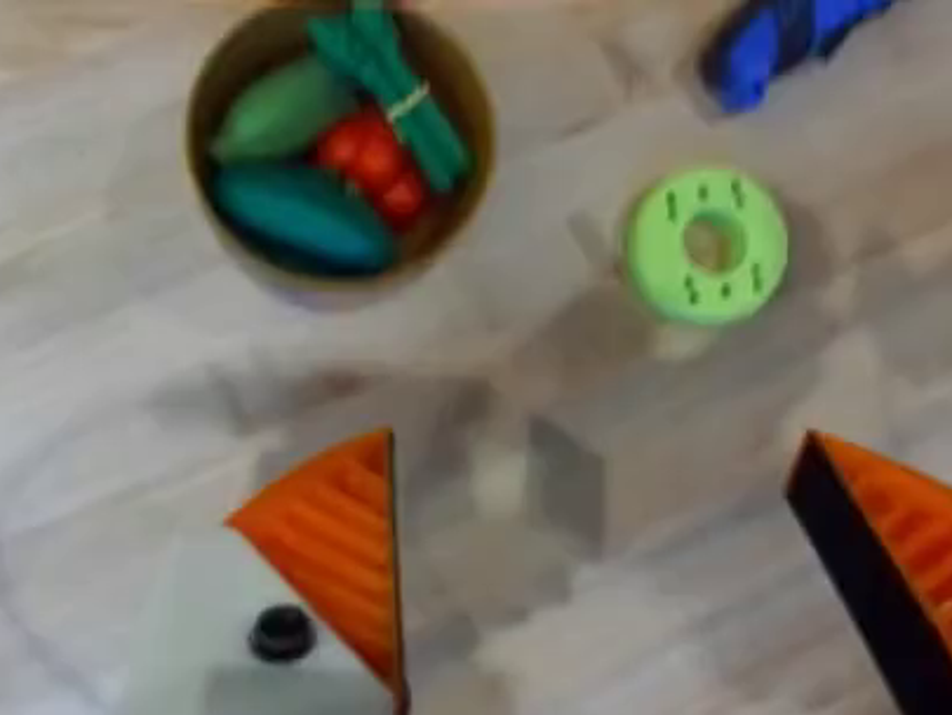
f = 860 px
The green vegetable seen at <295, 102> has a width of 3.6 centimetres.
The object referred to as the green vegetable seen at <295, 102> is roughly 6.7 centimetres long.
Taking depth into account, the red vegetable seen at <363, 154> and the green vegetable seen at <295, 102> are 4.0 centimetres apart.
